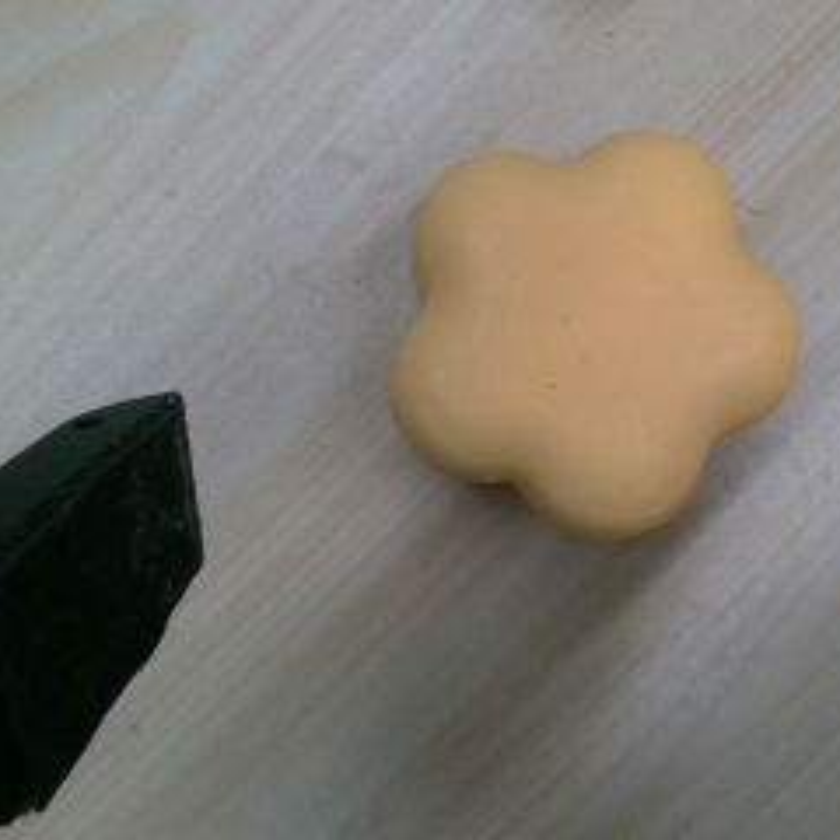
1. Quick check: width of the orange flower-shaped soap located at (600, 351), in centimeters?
5.7
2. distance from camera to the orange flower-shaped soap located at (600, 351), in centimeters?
11.1
